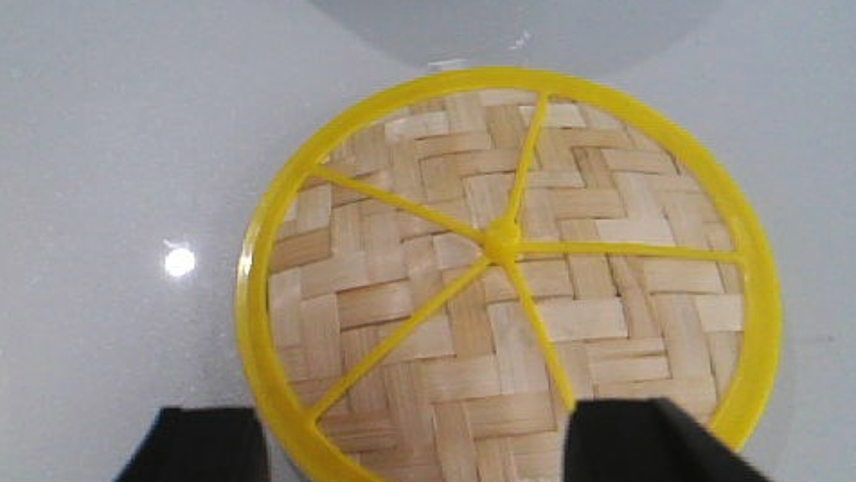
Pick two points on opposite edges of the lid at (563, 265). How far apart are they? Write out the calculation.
Physical size: about 22.1 cm
Edge pixels: (279, 441), (721, 168)
Apparent size = sqrt((721 - 279)^2 + (441 - 168)^2) = 520 px
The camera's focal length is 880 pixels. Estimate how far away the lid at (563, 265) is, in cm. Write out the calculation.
Distance from the camera = focal length * physical size / apparent size = 880 * 22.1 / 520 = 37.4 cm
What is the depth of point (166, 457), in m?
0.10
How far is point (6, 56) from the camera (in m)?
0.47
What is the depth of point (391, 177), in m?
0.38
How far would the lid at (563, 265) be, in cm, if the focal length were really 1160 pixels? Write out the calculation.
Distance from the camera = focal length * physical size / apparent size = 1160 * 22.1 / 520 = 49.3 cm
